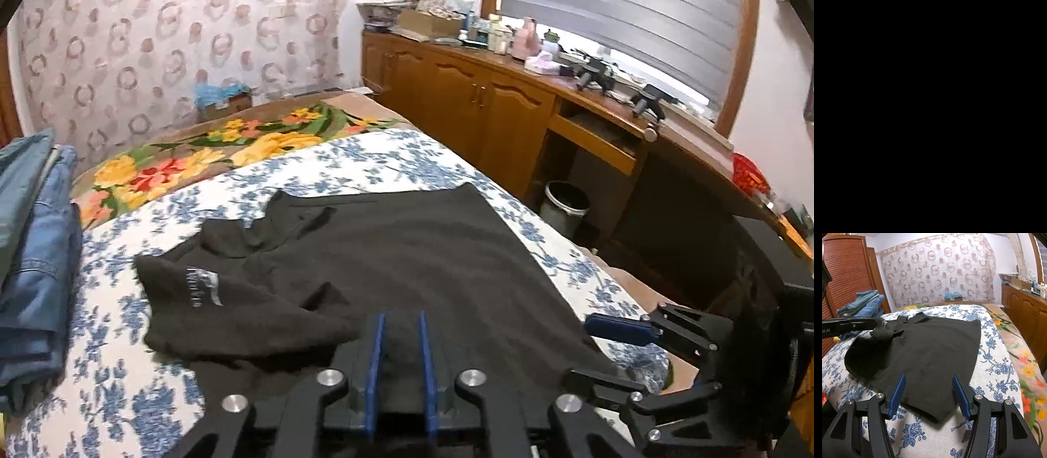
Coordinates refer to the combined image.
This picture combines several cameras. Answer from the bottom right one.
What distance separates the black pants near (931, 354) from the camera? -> 19.6cm, roughly.
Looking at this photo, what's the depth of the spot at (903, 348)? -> It's 22.8cm away.
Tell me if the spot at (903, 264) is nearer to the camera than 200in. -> yes
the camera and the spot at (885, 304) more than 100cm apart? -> yes
